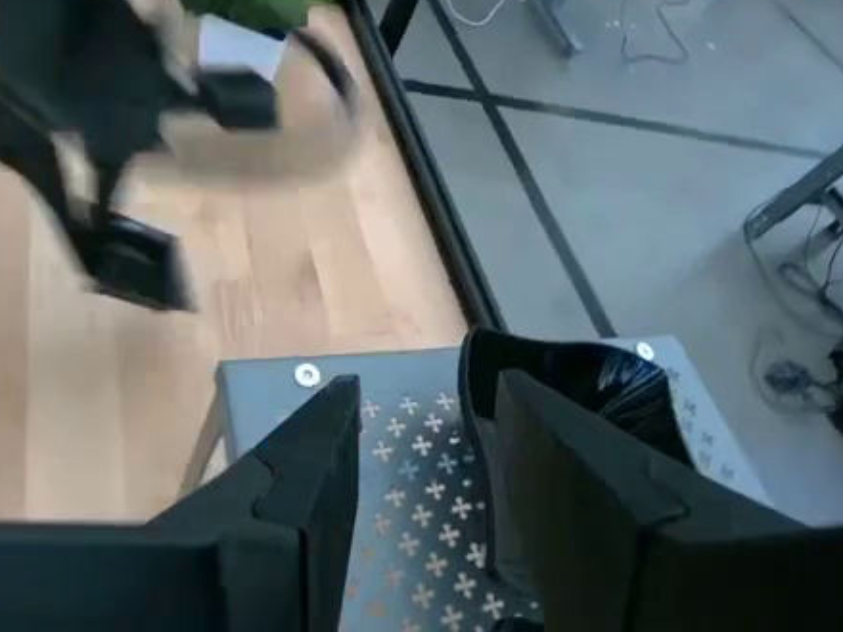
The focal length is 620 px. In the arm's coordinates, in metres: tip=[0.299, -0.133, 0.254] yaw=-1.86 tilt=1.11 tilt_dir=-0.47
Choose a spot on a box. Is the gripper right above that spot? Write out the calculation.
Box: pixel (587, 376)
Spot straight below the gripper: below the picture
Gap right in the picture ≈ 0.102 m
Gap up in the picture ≈ 0.070 m
Picture right, in the arm's axes = (cos(yaw), sin(yaw)) = (cos(-1.86), sin(-1.86)) = (-0.285, -0.958)
Picture up, in the arm's axes = (-sin(yaw), cos(yaw)) = (0.958, -0.285)
Move = gap right × picture right + gap up × picture up = 0.102 × (-0.285, -0.958) + 0.070 × (0.958, -0.285) = (0.038, -0.118) m
Target = tip + move = (0.299, -0.133) + (0.038, -0.118) = (0.337, -0.251) m
Distance to move = √(0.038² + (-0.118)²) = 0.124 m
Lined up (within 0.02 m)? 0.124 ≥ 0.02, so no
